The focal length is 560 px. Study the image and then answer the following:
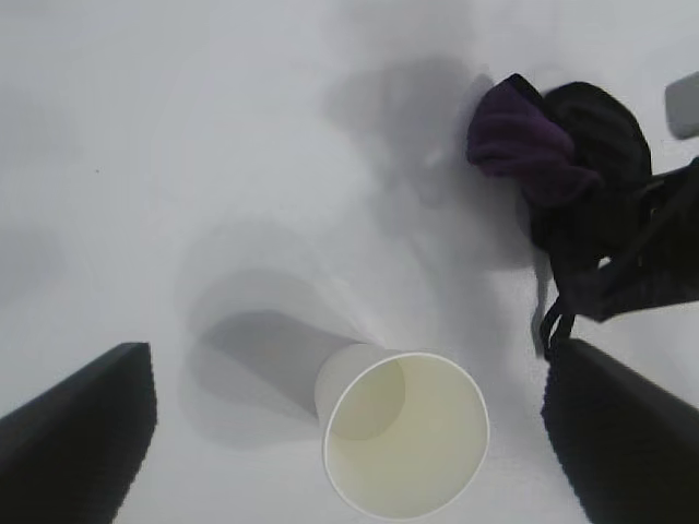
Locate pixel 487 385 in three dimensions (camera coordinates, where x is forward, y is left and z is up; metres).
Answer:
(0.335, -0.078, -0.082)

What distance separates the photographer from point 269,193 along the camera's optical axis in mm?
303

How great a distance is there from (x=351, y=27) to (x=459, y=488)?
0.794 feet

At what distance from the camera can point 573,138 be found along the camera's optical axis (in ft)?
1.006

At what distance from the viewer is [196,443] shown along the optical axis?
292 mm

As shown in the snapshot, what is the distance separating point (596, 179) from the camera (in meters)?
0.290

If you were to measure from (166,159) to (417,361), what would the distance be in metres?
0.167

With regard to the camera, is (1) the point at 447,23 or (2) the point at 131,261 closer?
(2) the point at 131,261

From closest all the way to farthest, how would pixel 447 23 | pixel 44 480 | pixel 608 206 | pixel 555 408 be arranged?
pixel 44 480, pixel 555 408, pixel 608 206, pixel 447 23

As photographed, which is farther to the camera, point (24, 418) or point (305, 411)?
point (305, 411)

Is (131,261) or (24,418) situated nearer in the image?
(24,418)

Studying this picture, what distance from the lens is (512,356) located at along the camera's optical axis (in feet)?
1.110

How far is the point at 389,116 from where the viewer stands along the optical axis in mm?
320

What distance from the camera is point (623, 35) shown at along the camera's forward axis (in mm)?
356

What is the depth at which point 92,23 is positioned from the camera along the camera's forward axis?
0.921 feet

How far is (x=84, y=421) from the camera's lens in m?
0.094

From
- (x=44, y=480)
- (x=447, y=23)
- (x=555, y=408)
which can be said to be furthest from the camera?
(x=447, y=23)

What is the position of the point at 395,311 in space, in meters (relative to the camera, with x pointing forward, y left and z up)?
(0.320, -0.022, -0.037)

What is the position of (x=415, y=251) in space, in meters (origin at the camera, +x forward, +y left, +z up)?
(0.324, -0.034, -0.002)

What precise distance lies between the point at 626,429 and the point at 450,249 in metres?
0.238

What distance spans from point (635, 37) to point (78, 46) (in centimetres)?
32.4

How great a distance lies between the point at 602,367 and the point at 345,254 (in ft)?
0.710

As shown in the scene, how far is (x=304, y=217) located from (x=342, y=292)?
0.046 meters
